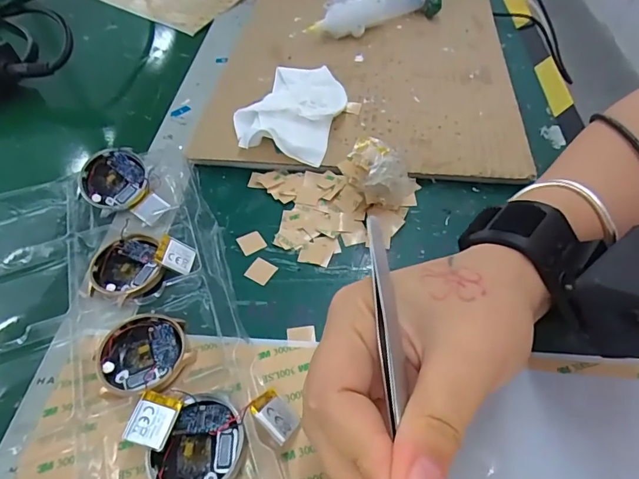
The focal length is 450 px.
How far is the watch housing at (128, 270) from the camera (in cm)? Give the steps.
Endpoints: (88, 269), (165, 269)
Real span ≈ 4.7 cm
Span in the image = 165 − 88 = 77 px
Distance from the camera = focal length × real span ÷ span in the image = 450 × 4.7 ÷ 77 = 27.5 cm
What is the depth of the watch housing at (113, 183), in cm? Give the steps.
Endpoints: (78, 180), (148, 181)
Real span ≈ 4.8 cm
Span in the image = √((148 − 78)² + (181 − 180)²) = 70 px
Distance from the camera = focal length × real span ÷ span in the image = 450 × 4.8 ÷ 70 = 30.9 cm
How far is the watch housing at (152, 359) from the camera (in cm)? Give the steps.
Endpoints: (97, 355), (194, 356)
Real span ≈ 5.1 cm
Span in the image = √((194 − 97)² + (356 − 355)²) = 97 px
Distance from the camera = focal length × real span ÷ span in the image = 450 × 5.1 ÷ 97 = 23.7 cm
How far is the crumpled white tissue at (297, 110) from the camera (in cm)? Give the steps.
Endpoints: (233, 113), (340, 113)
Real span ≈ 8.4 cm
Span in the image = 340 − 233 = 107 px
Distance from the camera = focal length × real span ÷ span in the image = 450 × 8.4 ÷ 107 = 35.3 cm
